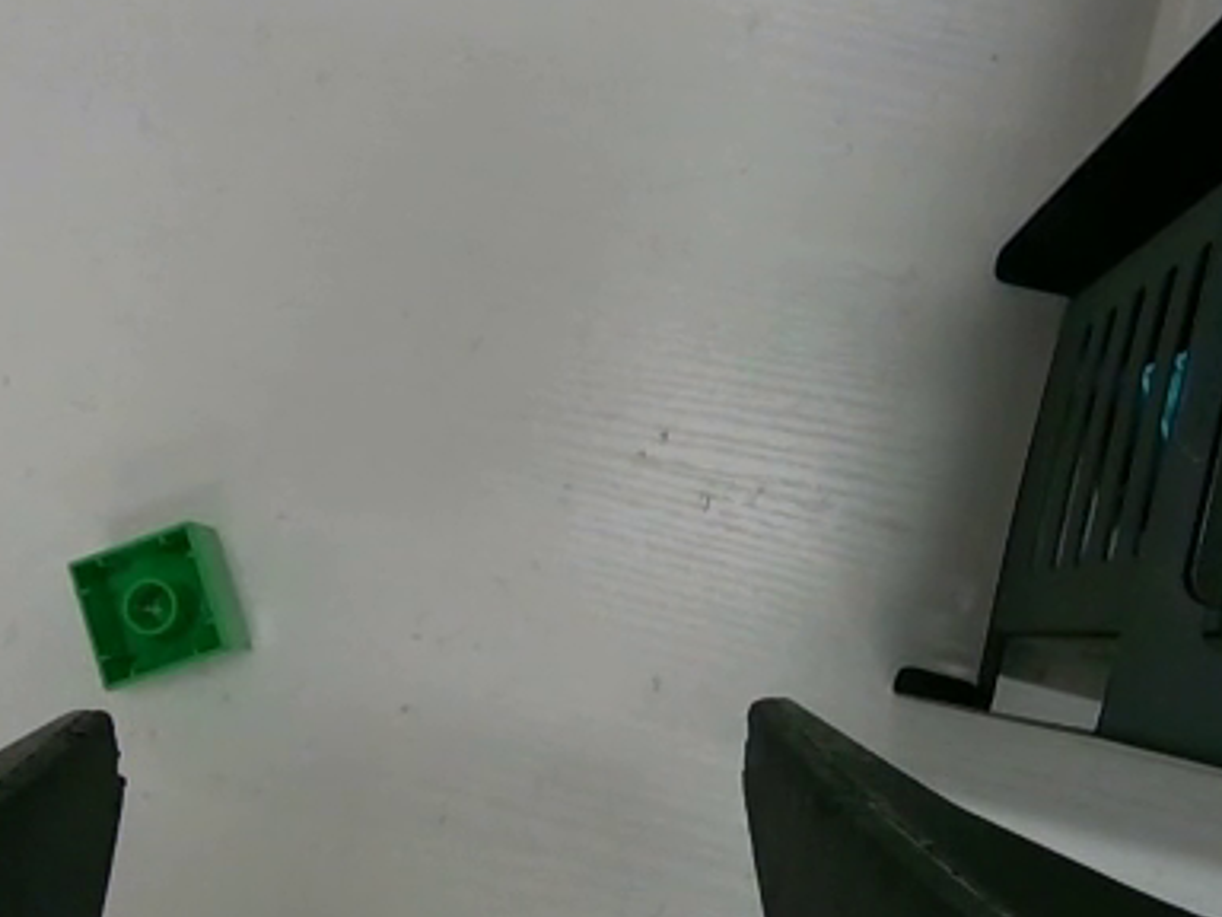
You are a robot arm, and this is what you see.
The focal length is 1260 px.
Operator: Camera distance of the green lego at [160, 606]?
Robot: 29.8 centimetres
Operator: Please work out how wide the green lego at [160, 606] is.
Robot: 3.5 centimetres
